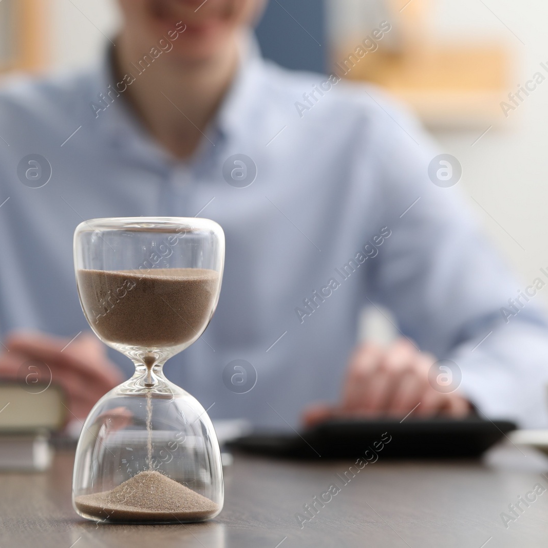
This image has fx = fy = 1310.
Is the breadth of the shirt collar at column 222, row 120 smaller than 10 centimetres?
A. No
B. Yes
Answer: A
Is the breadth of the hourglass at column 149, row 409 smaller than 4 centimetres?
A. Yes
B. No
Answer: B
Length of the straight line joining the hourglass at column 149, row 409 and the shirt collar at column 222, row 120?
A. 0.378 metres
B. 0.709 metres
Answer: B
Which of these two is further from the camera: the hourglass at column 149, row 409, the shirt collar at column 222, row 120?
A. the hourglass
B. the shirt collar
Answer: B
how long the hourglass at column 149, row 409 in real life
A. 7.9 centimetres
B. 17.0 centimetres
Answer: B
